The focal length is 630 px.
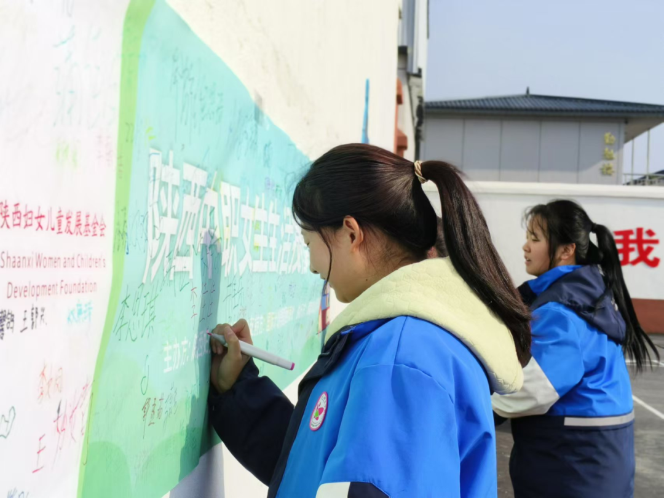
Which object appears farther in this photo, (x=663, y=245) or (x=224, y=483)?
(x=663, y=245)

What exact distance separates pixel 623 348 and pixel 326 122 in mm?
1415

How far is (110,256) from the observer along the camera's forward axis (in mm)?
831

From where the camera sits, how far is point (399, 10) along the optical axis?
6.97m

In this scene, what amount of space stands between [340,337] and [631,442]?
1490 mm

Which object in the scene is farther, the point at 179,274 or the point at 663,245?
the point at 663,245

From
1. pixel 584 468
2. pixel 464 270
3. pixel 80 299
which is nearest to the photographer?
pixel 80 299

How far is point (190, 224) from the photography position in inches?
42.9

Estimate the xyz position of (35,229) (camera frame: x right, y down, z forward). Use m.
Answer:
(-0.31, -0.02, 0.66)

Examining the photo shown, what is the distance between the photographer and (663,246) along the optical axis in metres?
9.59

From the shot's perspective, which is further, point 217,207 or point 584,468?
point 584,468

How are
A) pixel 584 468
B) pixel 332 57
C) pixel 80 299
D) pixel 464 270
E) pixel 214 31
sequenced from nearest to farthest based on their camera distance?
pixel 80 299 < pixel 464 270 < pixel 214 31 < pixel 584 468 < pixel 332 57

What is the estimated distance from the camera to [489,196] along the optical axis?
388 inches

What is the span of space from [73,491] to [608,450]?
1.57 m

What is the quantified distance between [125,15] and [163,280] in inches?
15.6

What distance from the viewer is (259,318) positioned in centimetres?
158

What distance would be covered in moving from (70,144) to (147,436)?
50 cm

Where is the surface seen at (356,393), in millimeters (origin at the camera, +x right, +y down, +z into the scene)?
(30, 181, 790)

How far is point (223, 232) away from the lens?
1.27 m

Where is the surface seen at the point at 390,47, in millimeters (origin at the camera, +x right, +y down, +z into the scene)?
(533, -1834, 5730)

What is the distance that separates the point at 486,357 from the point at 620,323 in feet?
4.23

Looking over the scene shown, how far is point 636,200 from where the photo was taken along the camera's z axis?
9.65m

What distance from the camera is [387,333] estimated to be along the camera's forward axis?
2.74ft
